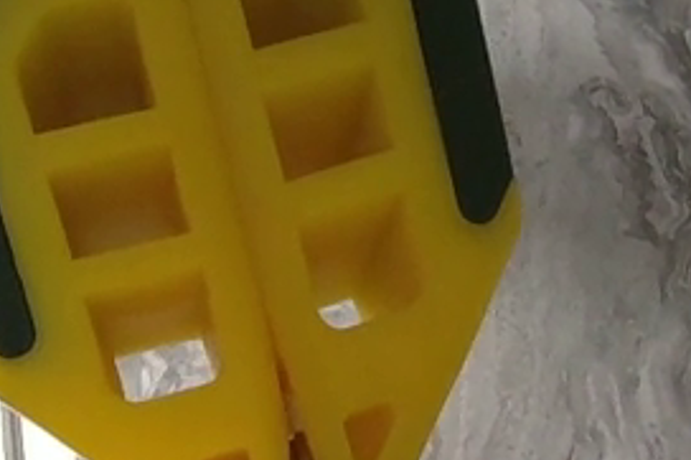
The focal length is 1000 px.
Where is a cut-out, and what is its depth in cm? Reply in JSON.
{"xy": [80, 62], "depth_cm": 9.0}
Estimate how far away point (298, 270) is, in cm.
8.9
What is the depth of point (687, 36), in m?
0.55
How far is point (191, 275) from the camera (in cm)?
8.8
